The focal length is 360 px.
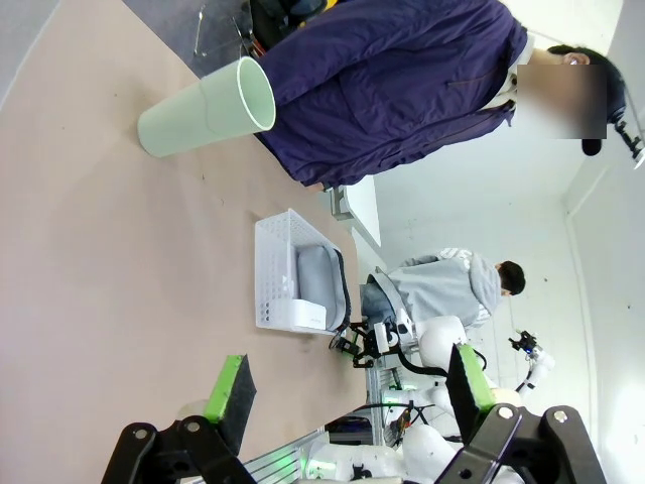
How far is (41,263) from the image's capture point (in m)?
0.258

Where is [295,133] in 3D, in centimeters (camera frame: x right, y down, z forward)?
(-7.4, -27.3, 75.0)

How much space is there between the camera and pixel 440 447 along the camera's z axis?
0.866 meters

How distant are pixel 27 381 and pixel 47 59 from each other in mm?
317

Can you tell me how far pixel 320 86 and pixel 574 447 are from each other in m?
0.731

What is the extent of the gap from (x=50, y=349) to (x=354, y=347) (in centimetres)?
87.1

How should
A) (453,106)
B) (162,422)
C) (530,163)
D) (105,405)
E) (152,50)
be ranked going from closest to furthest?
(105,405) < (162,422) < (152,50) < (453,106) < (530,163)

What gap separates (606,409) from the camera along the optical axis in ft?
7.476

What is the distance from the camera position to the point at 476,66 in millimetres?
598

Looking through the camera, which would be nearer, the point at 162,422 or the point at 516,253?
the point at 162,422

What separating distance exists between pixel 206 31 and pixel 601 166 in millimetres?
3308

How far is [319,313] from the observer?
68.4cm

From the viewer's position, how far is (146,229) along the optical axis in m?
0.399

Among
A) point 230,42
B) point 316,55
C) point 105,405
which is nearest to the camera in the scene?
point 105,405

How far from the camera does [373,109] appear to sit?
679 mm

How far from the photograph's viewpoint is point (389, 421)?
77.84 inches

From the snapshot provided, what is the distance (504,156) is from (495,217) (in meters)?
0.843

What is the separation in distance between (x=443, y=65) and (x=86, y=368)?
727mm

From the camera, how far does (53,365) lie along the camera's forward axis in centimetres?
25.2

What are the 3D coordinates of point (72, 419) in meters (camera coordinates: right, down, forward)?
(-0.239, 0.148, 0.255)

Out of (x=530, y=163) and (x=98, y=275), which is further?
(x=530, y=163)

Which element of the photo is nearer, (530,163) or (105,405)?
(105,405)

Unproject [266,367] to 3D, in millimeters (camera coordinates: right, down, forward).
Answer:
(-112, 189, 617)
